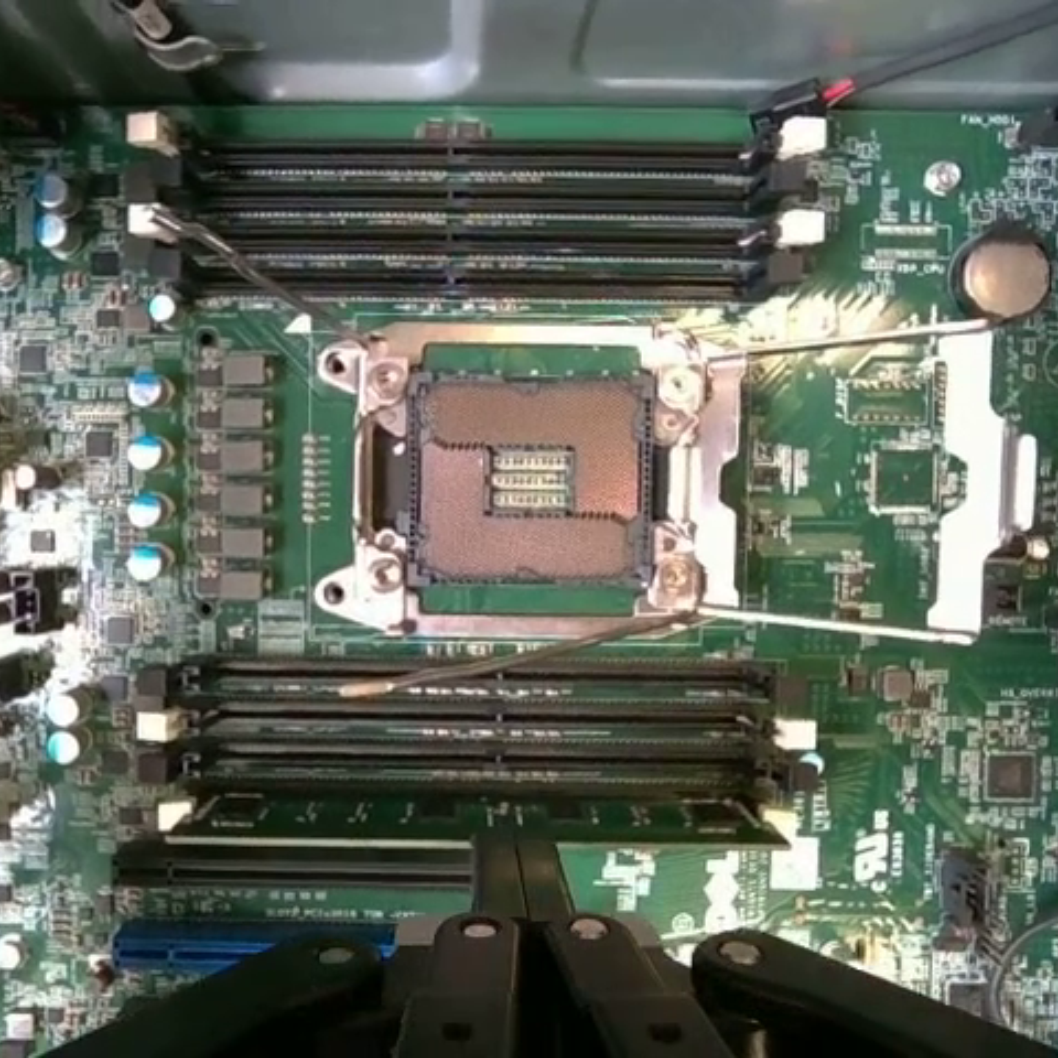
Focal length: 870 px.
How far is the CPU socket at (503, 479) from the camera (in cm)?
20.4
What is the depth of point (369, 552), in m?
0.208
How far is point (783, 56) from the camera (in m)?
0.188
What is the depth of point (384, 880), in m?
0.212
